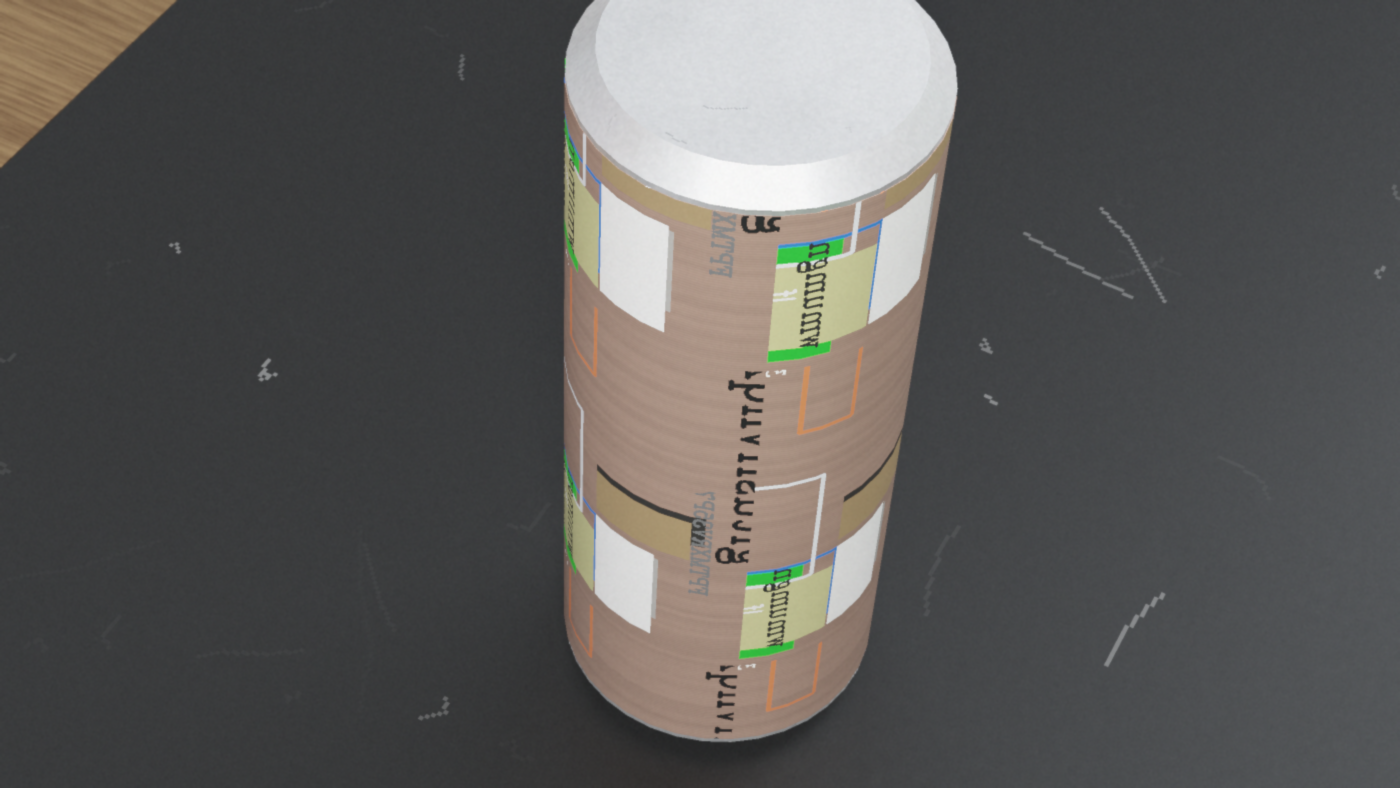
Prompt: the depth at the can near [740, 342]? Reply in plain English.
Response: The depth is 13.3 inches.

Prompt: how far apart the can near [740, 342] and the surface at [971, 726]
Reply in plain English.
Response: Roughly 4.5 inches.

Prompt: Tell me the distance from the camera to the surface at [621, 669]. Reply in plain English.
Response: That's 16.1 inches.

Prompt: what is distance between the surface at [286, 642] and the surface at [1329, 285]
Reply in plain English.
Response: Roughly 8.5 inches.

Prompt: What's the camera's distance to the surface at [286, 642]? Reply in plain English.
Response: Depth: 16.9 inches.

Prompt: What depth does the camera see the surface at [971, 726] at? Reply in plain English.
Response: Its depth is about 16.7 inches.

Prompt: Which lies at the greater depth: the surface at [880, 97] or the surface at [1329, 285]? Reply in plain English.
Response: The surface at [1329, 285] is more distant.

